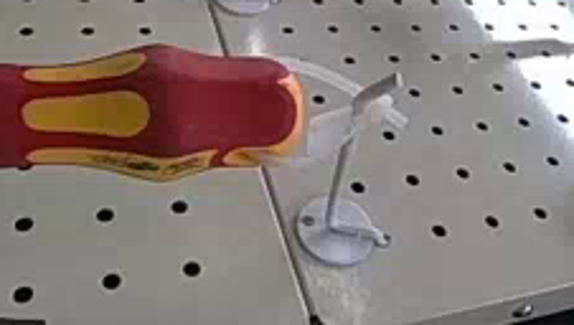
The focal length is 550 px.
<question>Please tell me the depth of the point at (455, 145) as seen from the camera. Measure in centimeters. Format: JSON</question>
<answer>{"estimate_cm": 28.4}</answer>
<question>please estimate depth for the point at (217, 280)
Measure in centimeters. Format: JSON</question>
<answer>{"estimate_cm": 21.0}</answer>
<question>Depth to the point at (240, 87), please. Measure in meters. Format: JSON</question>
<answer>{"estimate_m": 0.130}</answer>
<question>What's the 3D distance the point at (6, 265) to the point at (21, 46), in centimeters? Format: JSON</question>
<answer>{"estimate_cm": 12.0}</answer>
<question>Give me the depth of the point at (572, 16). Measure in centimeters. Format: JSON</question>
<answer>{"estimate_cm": 40.2}</answer>
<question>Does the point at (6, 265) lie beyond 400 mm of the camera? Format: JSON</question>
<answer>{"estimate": false}</answer>
